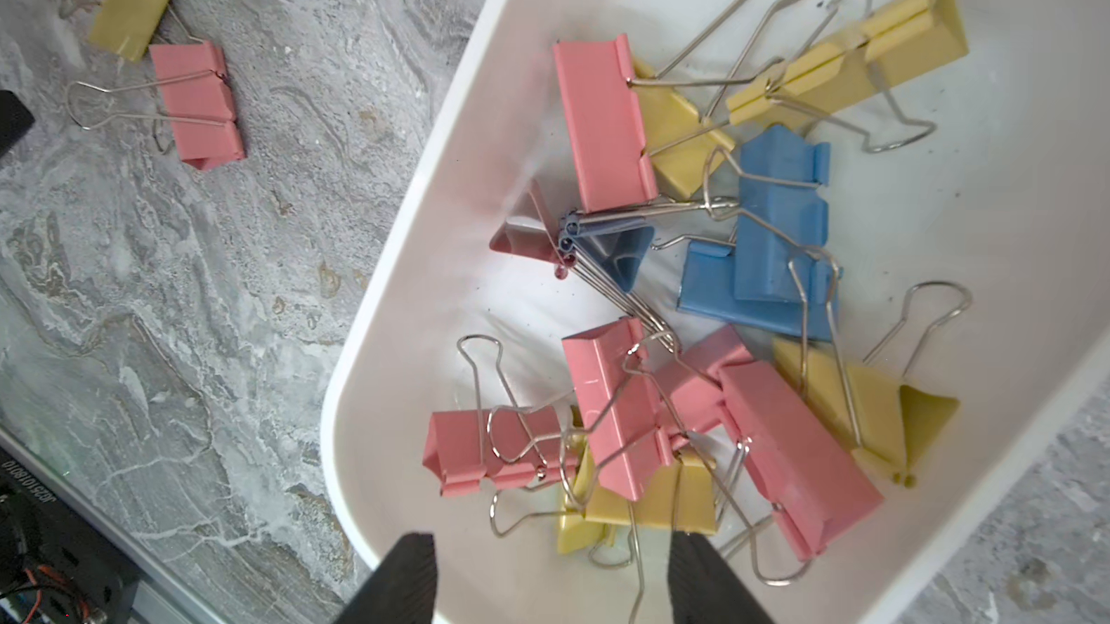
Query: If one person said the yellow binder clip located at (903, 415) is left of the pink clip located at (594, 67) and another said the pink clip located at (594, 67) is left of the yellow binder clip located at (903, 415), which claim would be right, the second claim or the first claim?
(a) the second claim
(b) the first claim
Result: (a)
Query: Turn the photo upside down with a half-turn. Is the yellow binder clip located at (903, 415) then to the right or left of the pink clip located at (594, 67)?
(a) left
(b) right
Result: (a)
